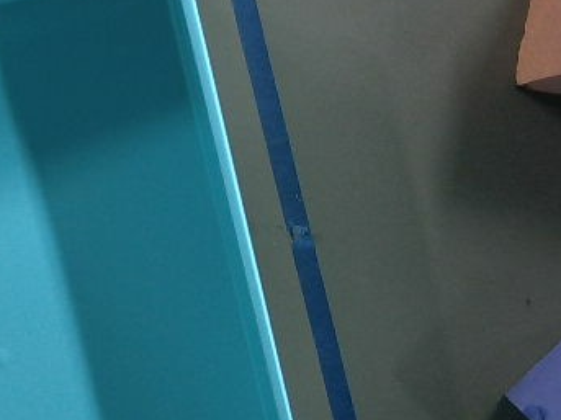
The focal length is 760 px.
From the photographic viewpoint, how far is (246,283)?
0.238 meters

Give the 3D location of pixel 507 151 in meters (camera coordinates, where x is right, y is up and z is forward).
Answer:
(0.096, 0.025, 0.337)

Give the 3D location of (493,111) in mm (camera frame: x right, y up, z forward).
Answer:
(89, 42, 335)

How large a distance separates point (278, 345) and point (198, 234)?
6.1cm

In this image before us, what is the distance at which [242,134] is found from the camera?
0.329m

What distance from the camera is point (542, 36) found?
313 millimetres

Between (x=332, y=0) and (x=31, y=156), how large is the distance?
14.5 centimetres

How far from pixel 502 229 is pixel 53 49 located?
209 mm

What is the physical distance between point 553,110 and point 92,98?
196 millimetres

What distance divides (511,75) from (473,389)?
137 mm

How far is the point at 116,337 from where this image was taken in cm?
33.3

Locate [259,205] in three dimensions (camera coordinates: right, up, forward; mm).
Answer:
(-9, 2, 333)

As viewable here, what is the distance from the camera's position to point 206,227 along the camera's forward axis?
0.332 m

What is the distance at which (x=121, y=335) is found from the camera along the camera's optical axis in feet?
1.094

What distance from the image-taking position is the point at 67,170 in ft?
1.067

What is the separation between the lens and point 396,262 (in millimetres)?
339

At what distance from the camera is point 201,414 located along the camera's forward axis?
339 millimetres

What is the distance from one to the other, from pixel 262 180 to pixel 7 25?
0.129 metres

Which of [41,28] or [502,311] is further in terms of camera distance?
[502,311]
